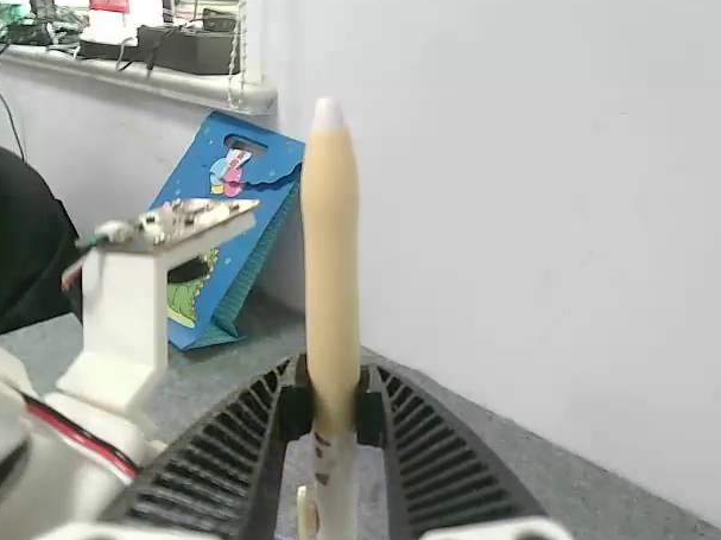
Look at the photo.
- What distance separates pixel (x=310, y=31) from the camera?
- I'd say 61 cm.
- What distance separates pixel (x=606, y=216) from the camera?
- I'd say 47 cm.
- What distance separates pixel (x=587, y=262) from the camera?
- I'd say 49 cm.
